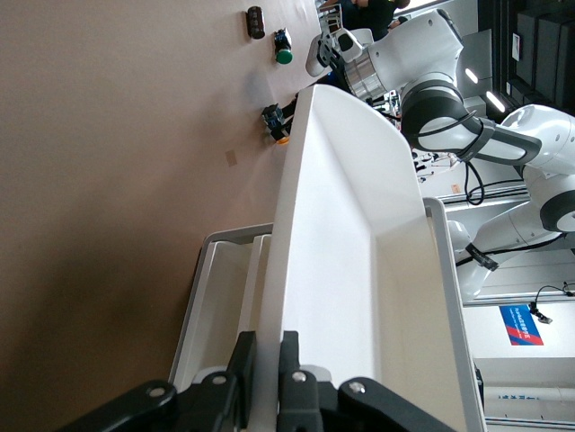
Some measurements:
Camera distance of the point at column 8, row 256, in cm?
23.3 centimetres.
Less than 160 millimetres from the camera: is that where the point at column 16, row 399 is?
No.
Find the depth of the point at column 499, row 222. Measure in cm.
87.8 centimetres.
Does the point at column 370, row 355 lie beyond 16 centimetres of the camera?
Yes.
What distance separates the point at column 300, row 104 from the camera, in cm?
24.9 centimetres.
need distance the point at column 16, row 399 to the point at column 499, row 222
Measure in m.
0.971 metres.
